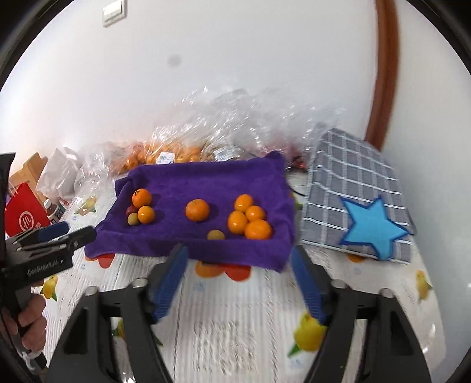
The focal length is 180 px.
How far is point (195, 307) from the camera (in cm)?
21.2
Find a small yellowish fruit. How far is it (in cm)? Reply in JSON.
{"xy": [215, 234], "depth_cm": 27.3}
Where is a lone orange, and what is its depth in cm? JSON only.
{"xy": [197, 210], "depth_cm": 30.2}
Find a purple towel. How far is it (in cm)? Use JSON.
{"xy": [205, 183], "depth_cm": 39.7}
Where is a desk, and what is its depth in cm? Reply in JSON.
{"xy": [230, 324], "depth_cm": 19.5}
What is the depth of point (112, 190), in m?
0.397
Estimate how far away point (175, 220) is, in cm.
31.9
